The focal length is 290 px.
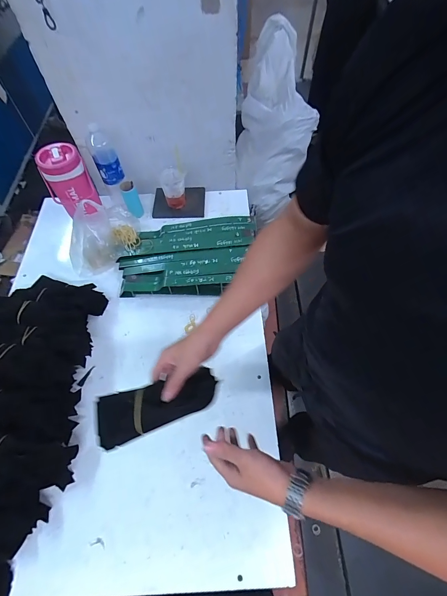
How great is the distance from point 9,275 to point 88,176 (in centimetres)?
131.4

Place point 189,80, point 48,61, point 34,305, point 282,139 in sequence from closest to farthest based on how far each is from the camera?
point 34,305 < point 48,61 < point 189,80 < point 282,139

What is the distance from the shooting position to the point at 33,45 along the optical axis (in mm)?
949

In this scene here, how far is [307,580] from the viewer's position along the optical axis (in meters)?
1.086

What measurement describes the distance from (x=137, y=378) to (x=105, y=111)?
957 millimetres

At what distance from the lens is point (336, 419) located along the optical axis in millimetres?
438

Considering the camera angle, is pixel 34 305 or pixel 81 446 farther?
pixel 34 305

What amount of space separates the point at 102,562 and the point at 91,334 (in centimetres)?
55.4

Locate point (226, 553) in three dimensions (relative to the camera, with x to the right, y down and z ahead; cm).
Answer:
(0.7, 55.7, 63.9)

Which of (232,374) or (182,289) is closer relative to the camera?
(232,374)

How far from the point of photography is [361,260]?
25.0cm

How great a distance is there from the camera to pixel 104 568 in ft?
2.040

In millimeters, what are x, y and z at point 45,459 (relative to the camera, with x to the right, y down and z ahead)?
(-405, 367, 666)

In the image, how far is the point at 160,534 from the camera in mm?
656

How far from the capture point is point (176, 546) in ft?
2.116

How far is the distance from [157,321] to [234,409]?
14.07 inches

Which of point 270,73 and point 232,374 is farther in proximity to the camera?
point 270,73

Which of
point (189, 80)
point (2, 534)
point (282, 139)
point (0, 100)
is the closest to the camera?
point (2, 534)

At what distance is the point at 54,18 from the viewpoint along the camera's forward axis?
898 millimetres

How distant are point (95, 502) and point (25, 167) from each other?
240.1 cm

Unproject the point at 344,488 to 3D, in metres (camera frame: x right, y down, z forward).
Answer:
(0.153, 0.240, 0.369)

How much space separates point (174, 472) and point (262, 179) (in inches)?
48.52

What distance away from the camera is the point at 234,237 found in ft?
3.125
